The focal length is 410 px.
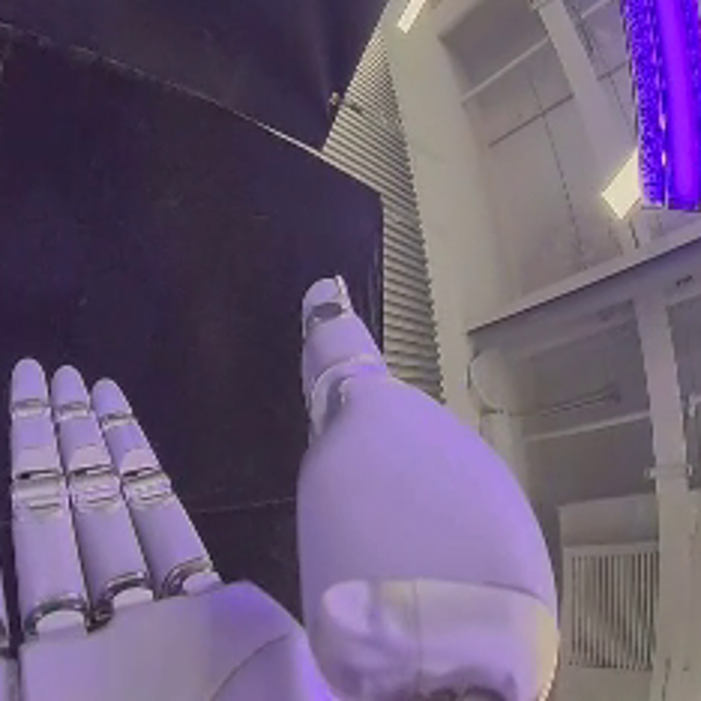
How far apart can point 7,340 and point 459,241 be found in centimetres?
213.5

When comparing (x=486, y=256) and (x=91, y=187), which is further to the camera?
(x=486, y=256)

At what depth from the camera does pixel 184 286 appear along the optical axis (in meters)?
0.823

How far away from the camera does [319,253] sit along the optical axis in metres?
1.142

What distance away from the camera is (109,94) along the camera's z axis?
729 millimetres

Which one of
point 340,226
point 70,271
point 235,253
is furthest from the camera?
point 340,226

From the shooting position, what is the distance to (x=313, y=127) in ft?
3.847

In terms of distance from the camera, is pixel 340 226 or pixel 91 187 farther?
pixel 340 226

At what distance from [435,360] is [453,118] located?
1.392m

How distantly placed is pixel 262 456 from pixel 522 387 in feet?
6.130

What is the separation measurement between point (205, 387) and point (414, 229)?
51.73 inches

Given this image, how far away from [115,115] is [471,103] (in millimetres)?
2529

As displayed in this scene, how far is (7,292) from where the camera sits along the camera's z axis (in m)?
0.551

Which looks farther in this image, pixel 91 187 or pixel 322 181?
pixel 322 181

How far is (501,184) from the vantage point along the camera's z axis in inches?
98.62

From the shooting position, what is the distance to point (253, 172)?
100.5cm

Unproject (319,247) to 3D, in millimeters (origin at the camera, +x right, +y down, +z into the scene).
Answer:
(-85, -235, 1146)

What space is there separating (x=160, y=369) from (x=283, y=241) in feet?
1.464

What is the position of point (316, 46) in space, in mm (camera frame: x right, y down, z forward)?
(-58, -655, 985)

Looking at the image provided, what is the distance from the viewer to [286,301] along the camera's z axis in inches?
40.34

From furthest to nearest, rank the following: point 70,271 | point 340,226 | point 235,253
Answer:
point 340,226, point 235,253, point 70,271

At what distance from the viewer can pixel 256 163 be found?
1017 mm

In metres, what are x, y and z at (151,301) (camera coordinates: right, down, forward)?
(-0.409, -0.084, 0.764)
